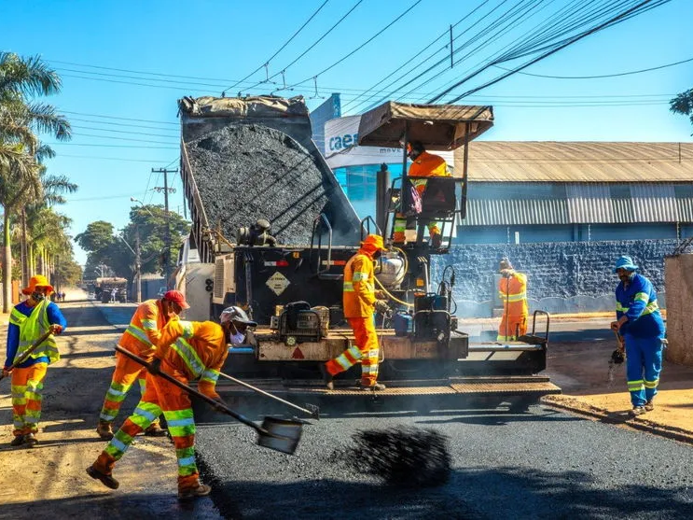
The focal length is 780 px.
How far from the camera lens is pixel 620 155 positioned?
33767 millimetres

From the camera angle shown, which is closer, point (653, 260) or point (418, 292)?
point (418, 292)

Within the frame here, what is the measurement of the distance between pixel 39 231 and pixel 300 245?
4995 centimetres

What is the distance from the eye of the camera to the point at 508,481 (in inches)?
201

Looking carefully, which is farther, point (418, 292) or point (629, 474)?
point (418, 292)

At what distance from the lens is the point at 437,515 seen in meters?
4.41

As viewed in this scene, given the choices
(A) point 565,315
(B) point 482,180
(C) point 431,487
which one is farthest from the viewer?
(B) point 482,180

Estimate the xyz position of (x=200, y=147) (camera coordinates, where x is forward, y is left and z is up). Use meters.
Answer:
(11.10, 2.07, 1.59)

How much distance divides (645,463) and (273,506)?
272 cm

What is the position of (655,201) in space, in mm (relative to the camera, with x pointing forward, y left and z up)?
(30421, -12023, 2289)

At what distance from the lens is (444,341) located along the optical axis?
754 centimetres

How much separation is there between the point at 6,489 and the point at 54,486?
0.30 m

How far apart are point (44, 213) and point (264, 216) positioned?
47.2 metres

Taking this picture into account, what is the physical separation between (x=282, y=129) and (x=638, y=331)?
6.00 m

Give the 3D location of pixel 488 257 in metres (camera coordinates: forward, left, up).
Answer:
(22.84, -4.14, 0.08)

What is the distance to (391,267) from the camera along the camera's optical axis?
8050 millimetres

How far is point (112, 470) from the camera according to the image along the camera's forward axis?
222 inches

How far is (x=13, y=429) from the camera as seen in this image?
7.02 meters

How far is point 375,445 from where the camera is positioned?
6197 mm

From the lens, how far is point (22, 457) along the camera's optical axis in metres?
6.13

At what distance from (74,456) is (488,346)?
406cm

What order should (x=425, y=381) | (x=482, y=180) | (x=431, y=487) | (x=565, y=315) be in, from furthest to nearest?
(x=482, y=180), (x=565, y=315), (x=425, y=381), (x=431, y=487)

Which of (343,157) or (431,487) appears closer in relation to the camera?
(431,487)
